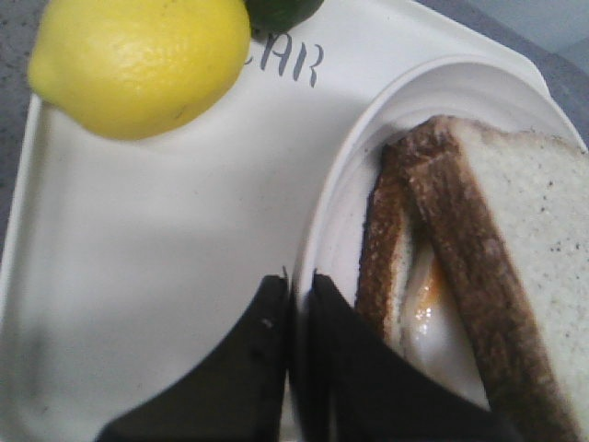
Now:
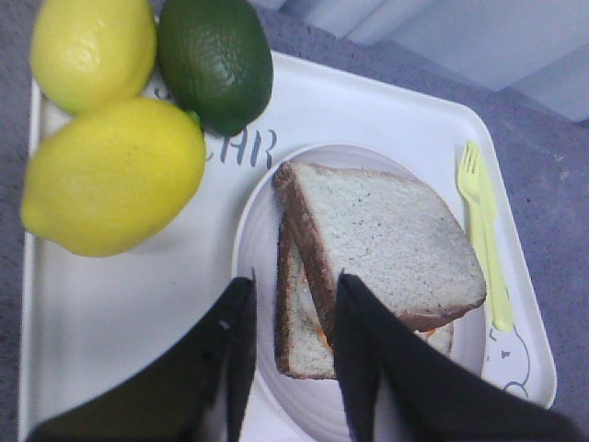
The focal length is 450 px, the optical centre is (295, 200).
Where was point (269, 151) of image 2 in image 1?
[314, 67]
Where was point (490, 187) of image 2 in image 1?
hidden
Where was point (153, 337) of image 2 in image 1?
[170, 247]
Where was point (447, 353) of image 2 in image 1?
hidden
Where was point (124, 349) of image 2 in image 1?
[137, 254]
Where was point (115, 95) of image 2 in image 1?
out of view
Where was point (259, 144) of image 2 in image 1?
[304, 58]
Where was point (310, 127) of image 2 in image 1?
[360, 50]
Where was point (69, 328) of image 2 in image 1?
[75, 220]
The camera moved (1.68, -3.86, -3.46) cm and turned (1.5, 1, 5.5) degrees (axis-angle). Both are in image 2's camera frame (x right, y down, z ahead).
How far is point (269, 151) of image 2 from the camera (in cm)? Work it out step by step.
Match in image 1: (314, 67)
Lens distortion: small
Corrected for the turn = (314, 67) rotated by (-1.5, -1, -5.5) degrees = (294, 79)
Disparity in y = 79 - 151 = -72 px
Pixels from centre = 79 - 200 = -121 px
Depth = (focal length * move down - pixels from centre * move ahead) / disparity = (450 * (-3.86) - (-121) * (-3.46)) / (-72) = (-1737 - 418.66) / (-72) = -2155.66 / (-72) = 29.9 cm
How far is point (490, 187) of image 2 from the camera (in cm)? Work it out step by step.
Match in image 1: hidden, so can't triangulate
Depth ≈ 41.5 cm
